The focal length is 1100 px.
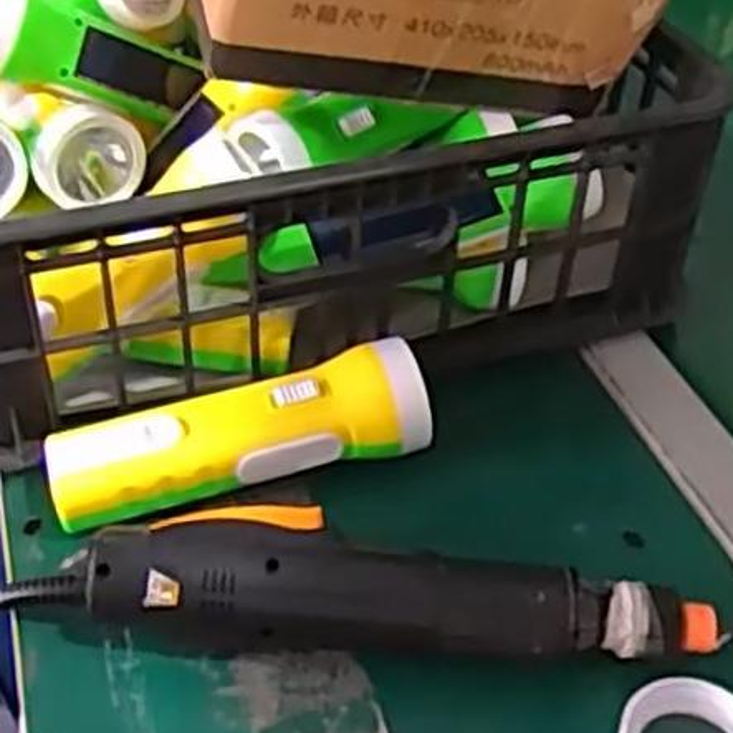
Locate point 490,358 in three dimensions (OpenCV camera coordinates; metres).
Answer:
(0.066, -0.005, 0.588)

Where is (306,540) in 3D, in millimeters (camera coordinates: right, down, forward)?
(-24, 68, 442)

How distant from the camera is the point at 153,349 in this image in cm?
53.4

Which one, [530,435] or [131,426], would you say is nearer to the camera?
[131,426]

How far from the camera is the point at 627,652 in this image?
440 mm

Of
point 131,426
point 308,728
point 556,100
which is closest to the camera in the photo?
point 308,728

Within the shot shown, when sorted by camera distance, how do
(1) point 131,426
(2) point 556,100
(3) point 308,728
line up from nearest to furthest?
(3) point 308,728 → (1) point 131,426 → (2) point 556,100

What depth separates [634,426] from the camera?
560 mm

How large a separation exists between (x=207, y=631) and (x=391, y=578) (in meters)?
0.076

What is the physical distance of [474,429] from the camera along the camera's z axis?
568 millimetres

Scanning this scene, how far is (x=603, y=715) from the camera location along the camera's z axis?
44.3 centimetres

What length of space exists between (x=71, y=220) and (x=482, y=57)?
0.213 metres

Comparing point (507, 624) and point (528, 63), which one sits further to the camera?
point (528, 63)

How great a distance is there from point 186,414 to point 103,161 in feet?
0.463

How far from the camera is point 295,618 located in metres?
0.438

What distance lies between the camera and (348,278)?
1.655 feet

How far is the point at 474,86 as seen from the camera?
53.3cm

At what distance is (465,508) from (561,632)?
9.6cm

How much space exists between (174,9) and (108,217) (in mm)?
196

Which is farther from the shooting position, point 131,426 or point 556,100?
point 556,100

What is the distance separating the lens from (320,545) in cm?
44.2

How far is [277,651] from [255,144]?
0.245 meters

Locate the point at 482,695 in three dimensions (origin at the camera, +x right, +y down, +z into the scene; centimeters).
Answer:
(4.5, 13.0, 45.3)
